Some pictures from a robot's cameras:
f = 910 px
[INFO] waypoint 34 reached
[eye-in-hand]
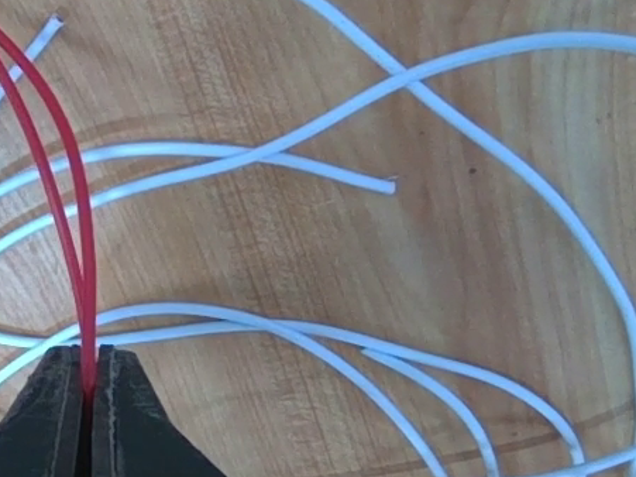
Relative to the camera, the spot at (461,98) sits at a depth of 14.7cm.
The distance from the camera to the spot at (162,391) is 16.4cm.
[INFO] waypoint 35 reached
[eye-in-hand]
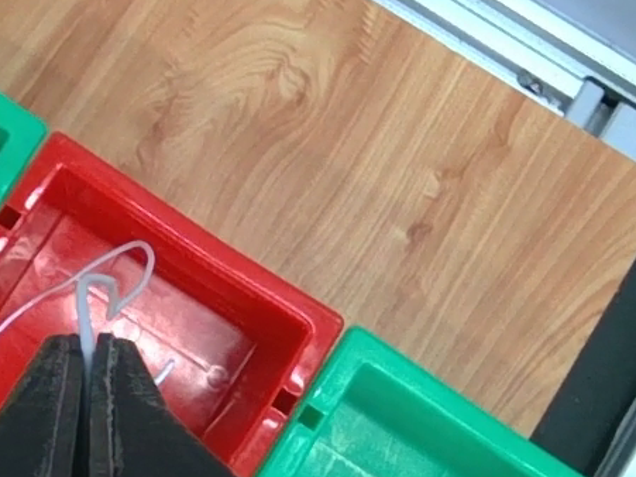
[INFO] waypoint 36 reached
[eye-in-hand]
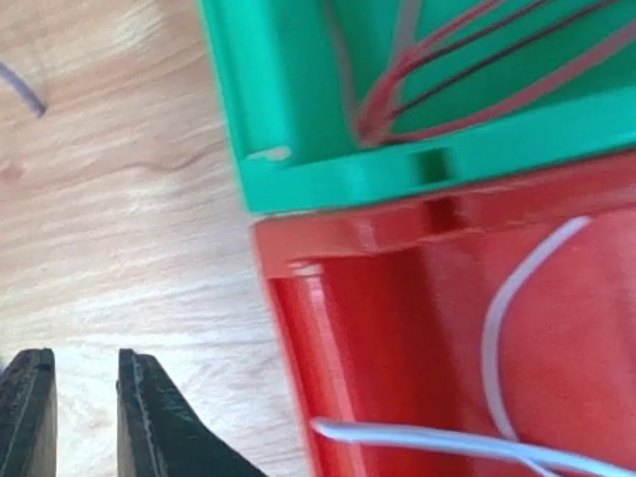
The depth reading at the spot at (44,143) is 29.6cm.
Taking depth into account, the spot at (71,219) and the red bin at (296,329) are 9.8cm apart.
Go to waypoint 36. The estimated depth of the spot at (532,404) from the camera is 26.8cm.
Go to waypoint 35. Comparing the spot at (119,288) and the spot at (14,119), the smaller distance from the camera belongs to the spot at (14,119).
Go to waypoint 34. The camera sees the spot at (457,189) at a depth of 15.3cm.
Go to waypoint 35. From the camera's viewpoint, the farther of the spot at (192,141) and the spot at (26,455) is the spot at (192,141).
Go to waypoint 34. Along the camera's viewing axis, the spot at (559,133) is 15.1cm out.
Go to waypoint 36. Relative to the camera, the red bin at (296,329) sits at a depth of 24.3cm.
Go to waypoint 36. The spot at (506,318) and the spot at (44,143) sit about 15.3cm from each other.
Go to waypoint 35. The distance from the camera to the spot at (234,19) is 40.7cm.
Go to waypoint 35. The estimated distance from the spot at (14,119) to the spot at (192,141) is 10.6cm.
